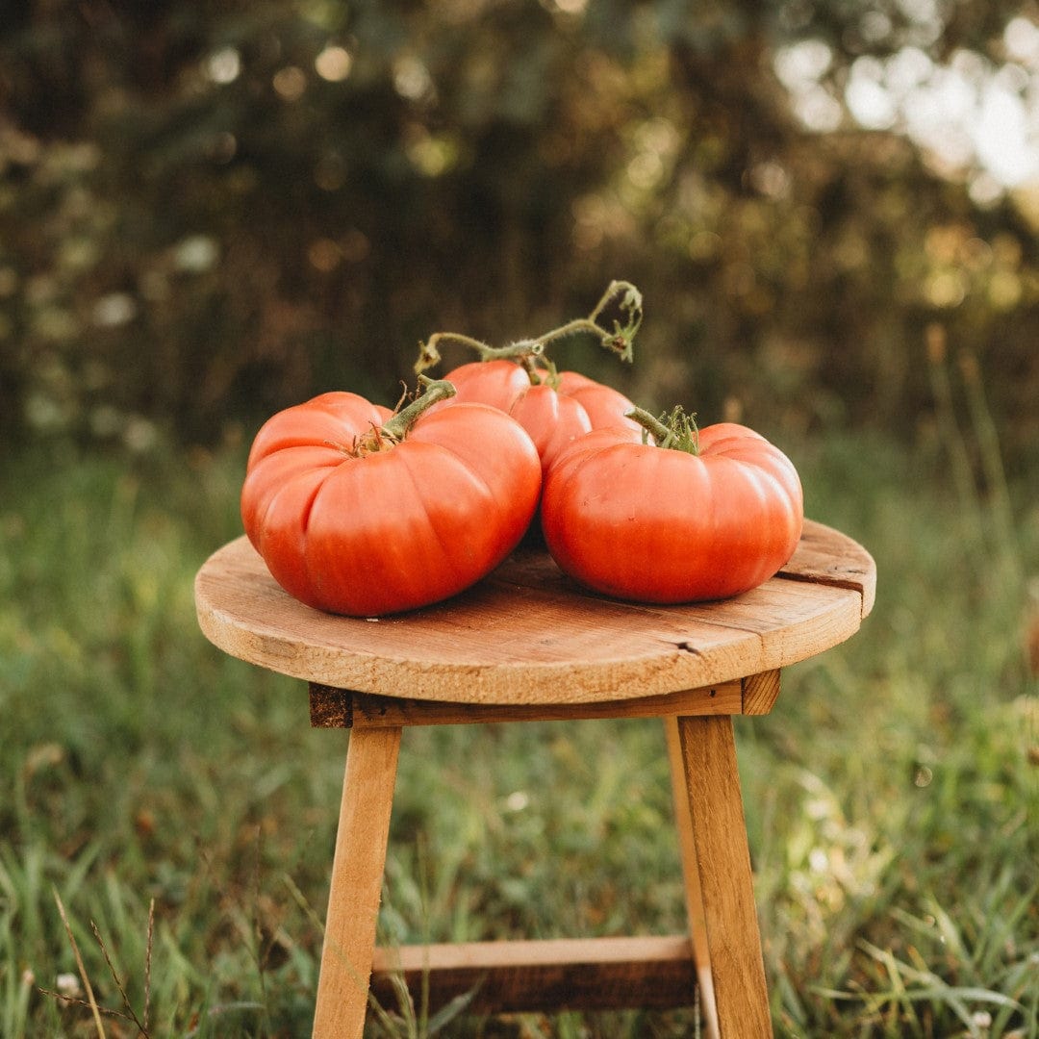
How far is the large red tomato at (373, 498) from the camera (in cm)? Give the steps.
Opposite edges: (241, 498), (539, 498)
Physical size ≈ 12.0 cm
Size in pixels = 539 − 241 = 298 px
Focal length ≈ 1820 px
Distance from the camera = focal length × physical size / size in pixels = 1820 × 12.0 / 298 = 73.3 cm
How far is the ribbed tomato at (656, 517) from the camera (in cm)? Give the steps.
Opposite edges: (541, 504), (803, 504)
Physical size ≈ 10.6 cm
Size in pixels = 803 − 541 = 262 px
Distance from the camera = focal length × physical size / size in pixels = 1820 × 10.6 / 262 = 73.6 cm
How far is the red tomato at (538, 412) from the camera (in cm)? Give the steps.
Opposite edges: (446, 375), (634, 428)
Physical size ≈ 8.7 cm
Size in pixels = √((634 − 446)² + (428 − 375)²) = 195 px
Distance from the camera = focal length × physical size / size in pixels = 1820 × 8.7 / 195 = 81.2 cm
